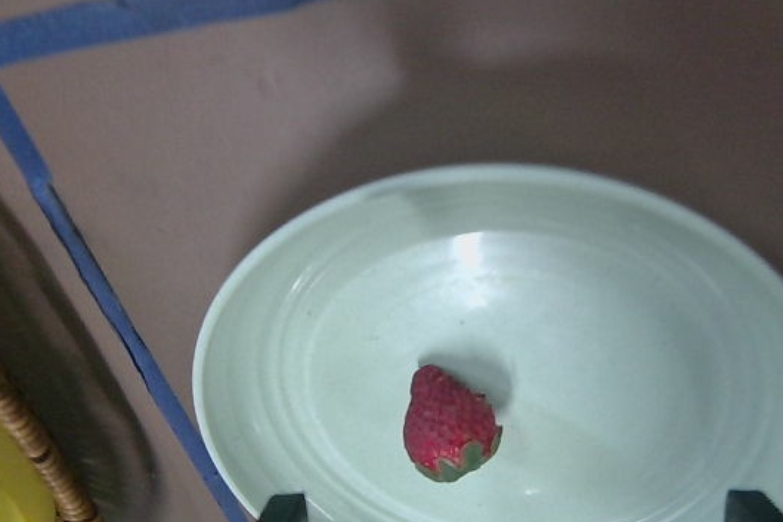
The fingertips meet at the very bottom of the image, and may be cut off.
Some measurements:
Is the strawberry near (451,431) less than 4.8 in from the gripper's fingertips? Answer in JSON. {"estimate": true}
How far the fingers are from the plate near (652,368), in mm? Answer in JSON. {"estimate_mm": 72}
